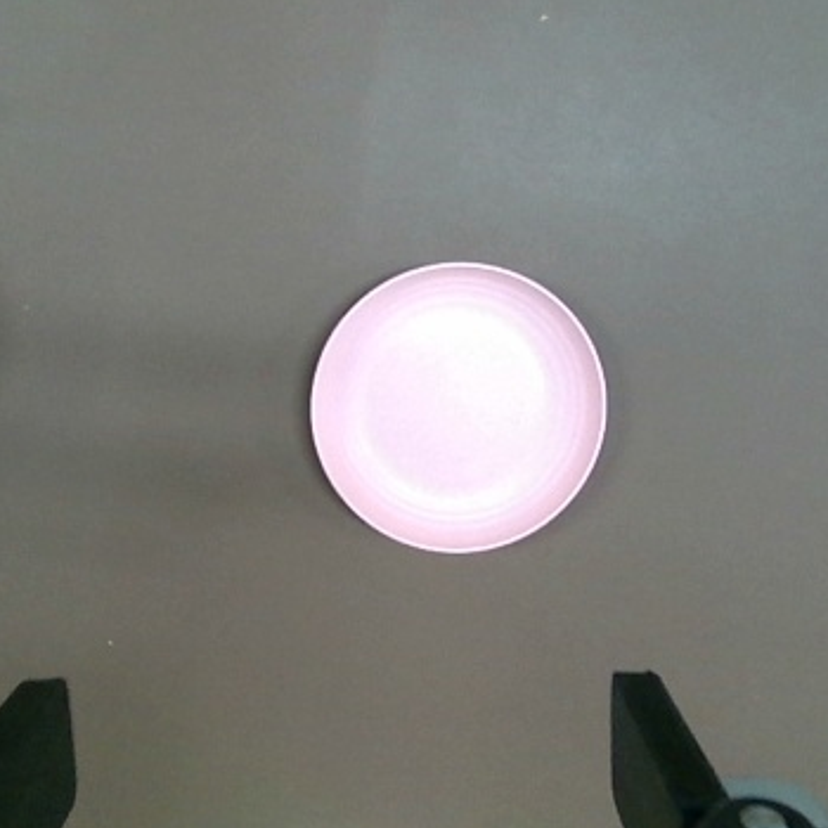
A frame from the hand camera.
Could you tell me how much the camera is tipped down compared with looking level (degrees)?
78
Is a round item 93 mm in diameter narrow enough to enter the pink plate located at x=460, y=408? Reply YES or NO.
YES
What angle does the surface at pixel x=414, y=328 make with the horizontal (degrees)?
4
